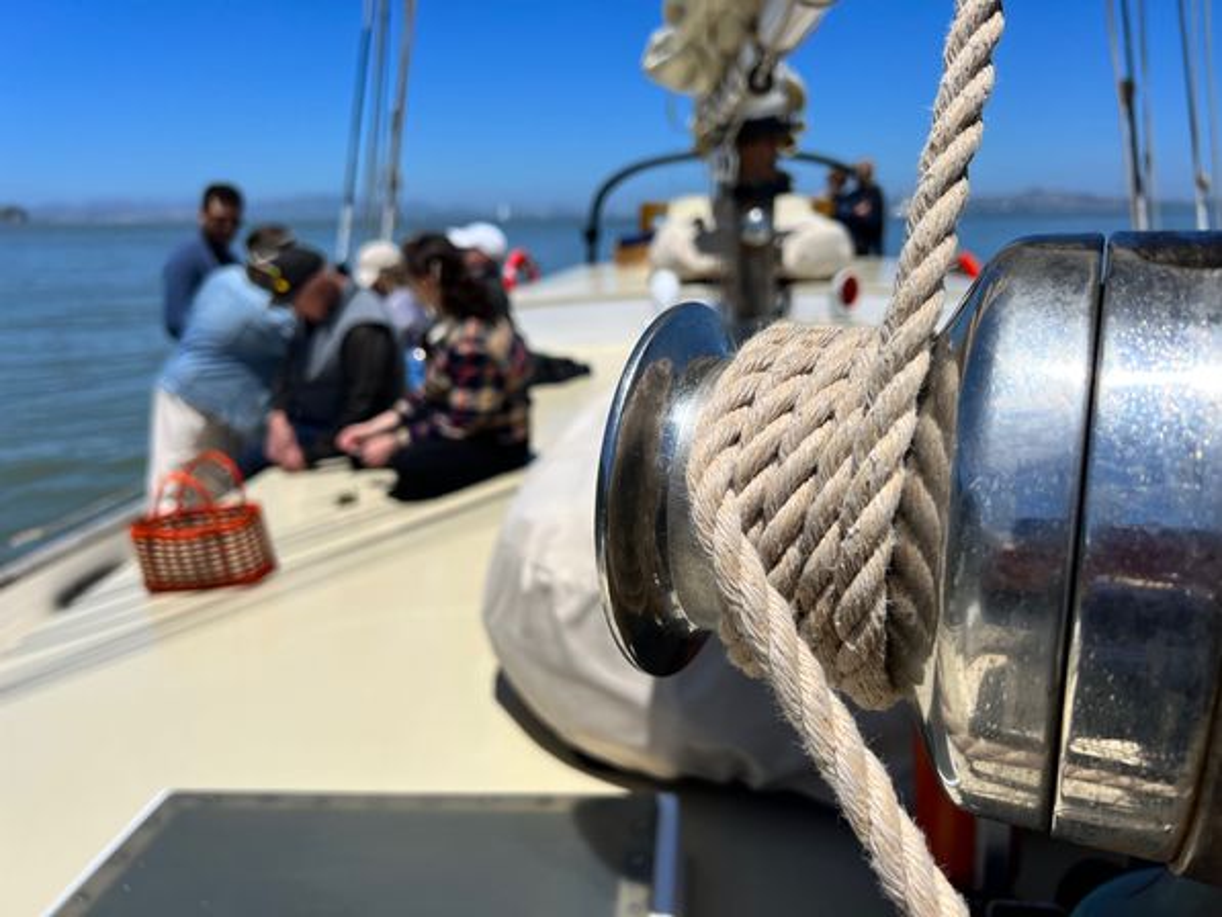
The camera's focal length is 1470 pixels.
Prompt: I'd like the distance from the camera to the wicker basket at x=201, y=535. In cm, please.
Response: 445.6

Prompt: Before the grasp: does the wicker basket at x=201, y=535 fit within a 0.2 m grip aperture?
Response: Nope.

